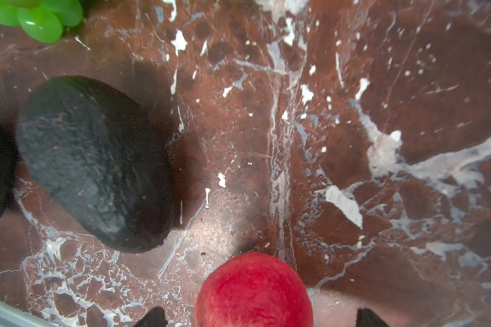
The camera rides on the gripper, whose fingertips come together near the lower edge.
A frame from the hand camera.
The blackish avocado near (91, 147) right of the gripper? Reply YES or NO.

NO

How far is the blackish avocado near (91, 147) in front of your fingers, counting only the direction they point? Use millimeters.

Looks like 32 mm.

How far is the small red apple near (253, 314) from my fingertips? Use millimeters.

I estimate 6 mm.

